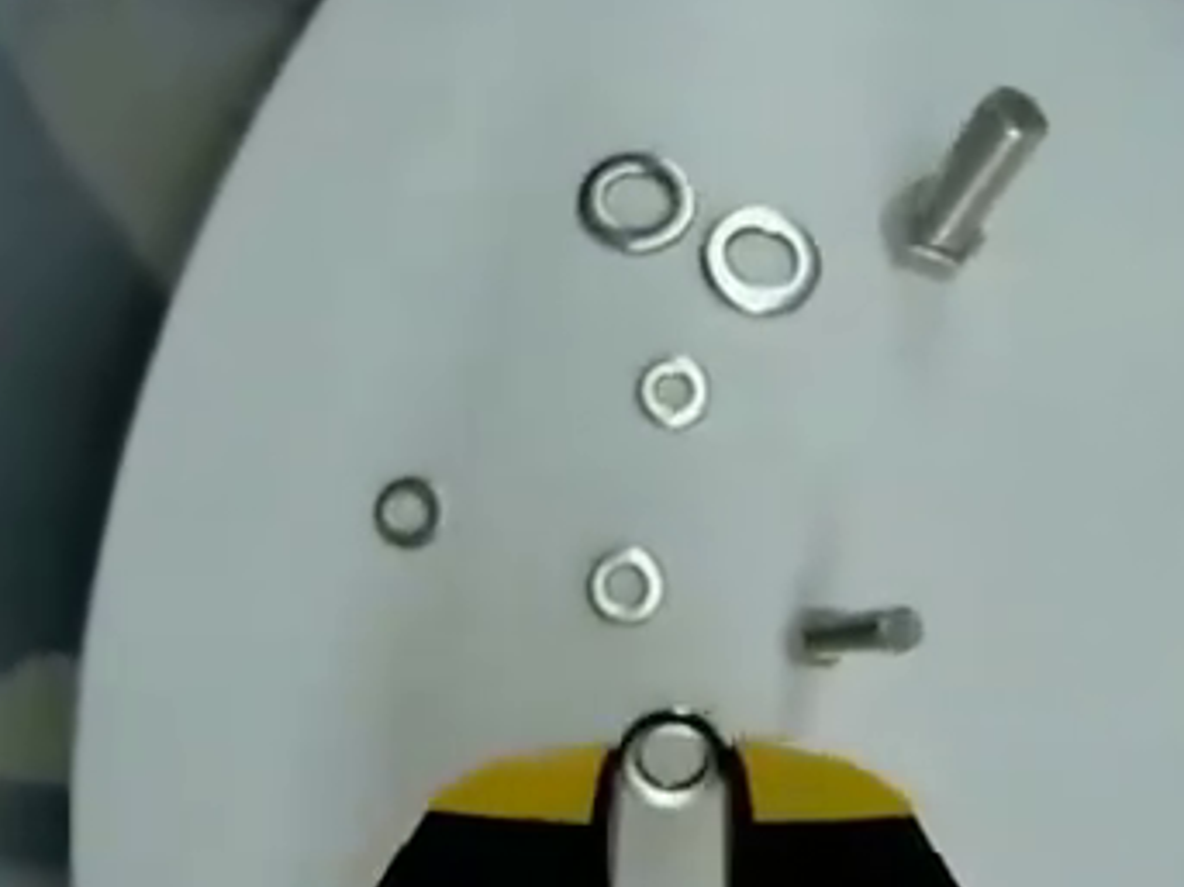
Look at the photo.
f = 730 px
Query: Quick check: width of the small washer at (747, 222)? Say it as you would aloud.
Result: three centimetres
Query: Taking depth into account, what's the distance between the small bolt at (885, 626) and the small washer at (747, 222)? Say it as you would aloud.
Result: thirteen centimetres
Query: In terms of distance to the camera, which is greater: the small washer at (747, 222) or the small bolt at (885, 626)?
Result: the small washer
